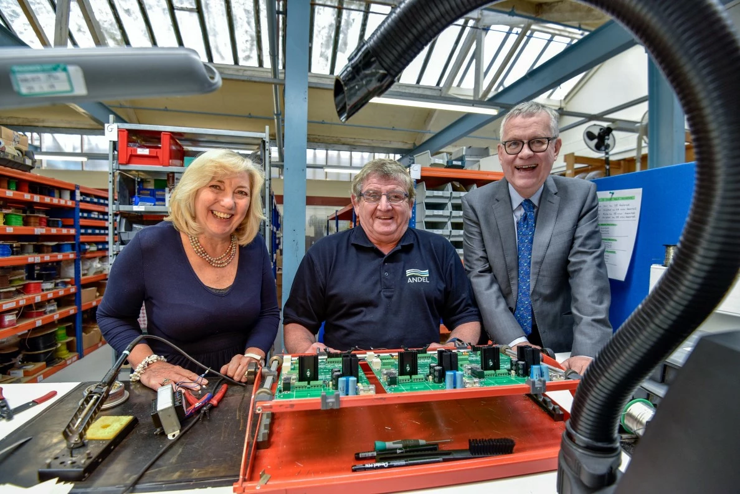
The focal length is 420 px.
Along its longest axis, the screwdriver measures 10.4 cm.
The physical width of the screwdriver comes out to 1.1 cm.
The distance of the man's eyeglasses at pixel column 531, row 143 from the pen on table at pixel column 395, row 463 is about 71.7 cm.
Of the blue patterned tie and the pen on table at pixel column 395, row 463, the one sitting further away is the blue patterned tie.
